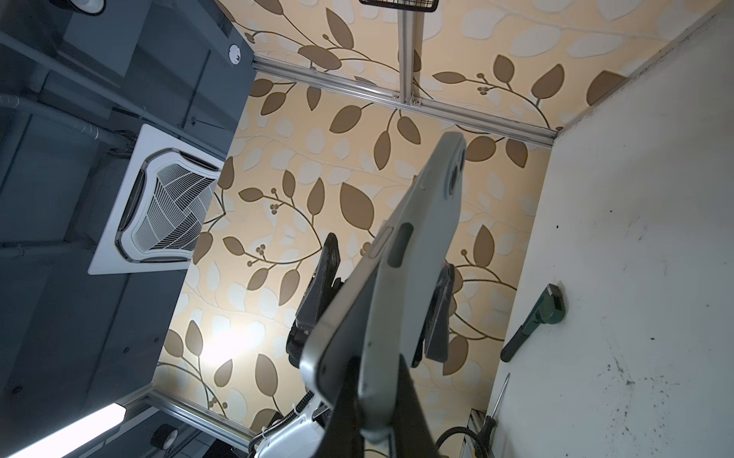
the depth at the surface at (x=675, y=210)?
0.302 metres
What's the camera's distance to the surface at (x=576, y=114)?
0.626 metres
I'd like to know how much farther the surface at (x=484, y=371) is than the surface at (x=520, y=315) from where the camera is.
0.107 metres
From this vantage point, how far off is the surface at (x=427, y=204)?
0.105 metres
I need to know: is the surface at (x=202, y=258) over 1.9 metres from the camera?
nope
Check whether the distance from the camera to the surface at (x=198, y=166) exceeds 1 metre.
yep
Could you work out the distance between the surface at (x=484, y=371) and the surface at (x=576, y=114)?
0.659 metres
